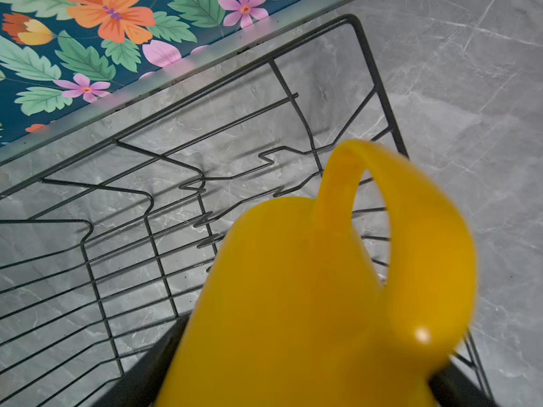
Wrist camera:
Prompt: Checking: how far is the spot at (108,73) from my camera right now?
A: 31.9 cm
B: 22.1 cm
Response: A

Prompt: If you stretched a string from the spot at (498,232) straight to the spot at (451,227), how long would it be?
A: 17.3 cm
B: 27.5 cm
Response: B

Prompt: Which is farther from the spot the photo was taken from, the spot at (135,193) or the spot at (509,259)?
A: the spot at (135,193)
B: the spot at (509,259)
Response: A

